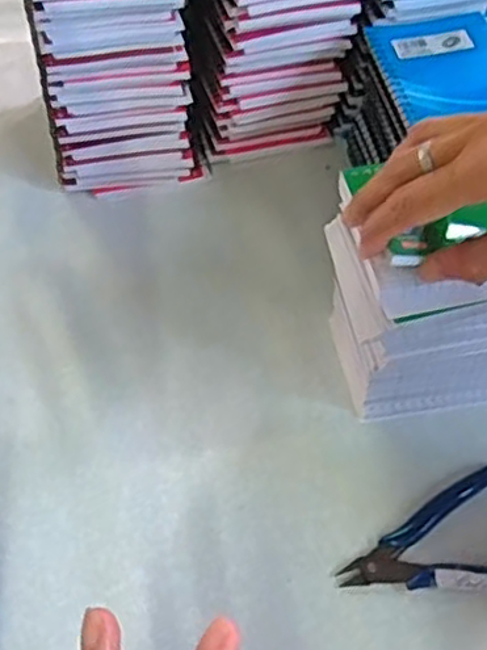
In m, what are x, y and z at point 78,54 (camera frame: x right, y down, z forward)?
(-0.102, -0.168, 0.494)

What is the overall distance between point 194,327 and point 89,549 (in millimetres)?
154

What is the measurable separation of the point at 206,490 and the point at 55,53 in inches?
10.98

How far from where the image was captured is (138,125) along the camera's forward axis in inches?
21.41

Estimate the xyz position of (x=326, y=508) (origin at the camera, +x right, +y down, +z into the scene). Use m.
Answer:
(0.046, 0.102, 0.440)

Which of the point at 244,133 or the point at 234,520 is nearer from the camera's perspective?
the point at 234,520

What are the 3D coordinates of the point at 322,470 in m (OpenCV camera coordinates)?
(0.045, 0.083, 0.454)

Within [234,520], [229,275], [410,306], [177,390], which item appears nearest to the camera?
[410,306]

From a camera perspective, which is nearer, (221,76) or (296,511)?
(296,511)

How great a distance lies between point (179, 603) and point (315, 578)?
0.072 metres

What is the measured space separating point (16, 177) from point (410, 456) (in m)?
0.343

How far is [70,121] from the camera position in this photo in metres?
0.530

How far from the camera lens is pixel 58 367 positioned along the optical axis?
0.489 meters

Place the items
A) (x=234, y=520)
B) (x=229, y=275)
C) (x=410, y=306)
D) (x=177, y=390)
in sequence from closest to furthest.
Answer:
(x=410, y=306) → (x=234, y=520) → (x=177, y=390) → (x=229, y=275)

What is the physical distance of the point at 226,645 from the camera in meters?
0.235

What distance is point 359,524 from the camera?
433 millimetres

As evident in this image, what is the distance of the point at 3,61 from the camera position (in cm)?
65.4

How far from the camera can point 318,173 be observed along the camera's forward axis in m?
0.594

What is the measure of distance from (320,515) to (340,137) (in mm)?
300

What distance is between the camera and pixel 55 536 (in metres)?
0.429

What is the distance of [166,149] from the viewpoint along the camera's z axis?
0.560 m

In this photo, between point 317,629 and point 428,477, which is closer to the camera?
point 317,629

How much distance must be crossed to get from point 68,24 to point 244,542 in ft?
1.045
